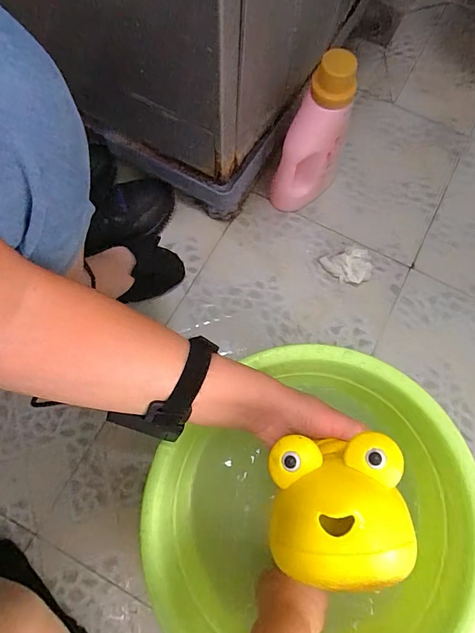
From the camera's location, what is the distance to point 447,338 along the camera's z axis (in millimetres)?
621

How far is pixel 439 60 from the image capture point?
79.1 cm

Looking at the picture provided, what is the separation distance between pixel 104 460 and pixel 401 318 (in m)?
0.49

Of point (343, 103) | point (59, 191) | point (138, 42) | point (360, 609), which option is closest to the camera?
point (59, 191)

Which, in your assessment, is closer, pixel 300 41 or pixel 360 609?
pixel 360 609

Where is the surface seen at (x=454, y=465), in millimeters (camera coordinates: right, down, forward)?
(239, 163, 430)

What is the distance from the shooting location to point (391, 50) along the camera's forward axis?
806 mm

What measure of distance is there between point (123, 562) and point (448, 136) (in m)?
0.87

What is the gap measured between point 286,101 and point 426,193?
0.956 feet

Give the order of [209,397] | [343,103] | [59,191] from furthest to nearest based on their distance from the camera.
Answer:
[343,103] > [209,397] > [59,191]

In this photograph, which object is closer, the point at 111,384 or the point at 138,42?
the point at 111,384

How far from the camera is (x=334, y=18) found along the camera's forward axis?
67.9cm

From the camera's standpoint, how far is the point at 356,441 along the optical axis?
30.7cm

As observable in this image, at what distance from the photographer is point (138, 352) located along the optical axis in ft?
1.03

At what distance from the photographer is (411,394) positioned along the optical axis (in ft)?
1.45

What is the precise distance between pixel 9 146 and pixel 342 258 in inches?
19.84

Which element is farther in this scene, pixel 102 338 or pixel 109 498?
pixel 109 498

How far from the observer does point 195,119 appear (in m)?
0.50

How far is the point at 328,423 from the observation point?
374 mm

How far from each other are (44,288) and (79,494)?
398 mm

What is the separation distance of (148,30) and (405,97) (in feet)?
1.83

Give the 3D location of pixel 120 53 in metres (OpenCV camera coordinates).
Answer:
(-0.130, -0.296, 0.454)

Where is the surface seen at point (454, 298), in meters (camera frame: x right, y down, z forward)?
(0.354, -0.029, 0.633)
